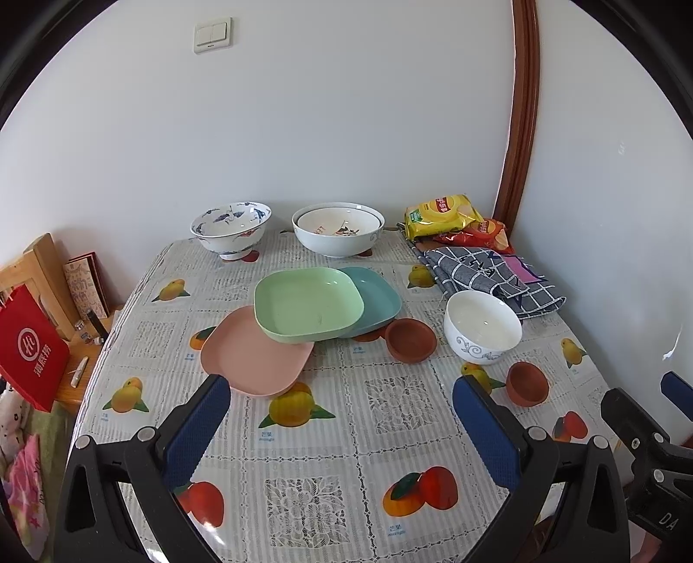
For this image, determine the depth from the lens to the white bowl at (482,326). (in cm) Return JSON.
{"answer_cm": 37.5}
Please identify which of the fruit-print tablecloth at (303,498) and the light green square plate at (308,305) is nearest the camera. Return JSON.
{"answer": "fruit-print tablecloth"}
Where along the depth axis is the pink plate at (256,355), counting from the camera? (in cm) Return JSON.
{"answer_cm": 33.9}
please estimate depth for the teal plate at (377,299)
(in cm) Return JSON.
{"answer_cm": 43.6}
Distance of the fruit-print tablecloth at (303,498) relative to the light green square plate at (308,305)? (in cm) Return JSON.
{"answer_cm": 25.5}
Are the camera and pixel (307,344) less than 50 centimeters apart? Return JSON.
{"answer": true}
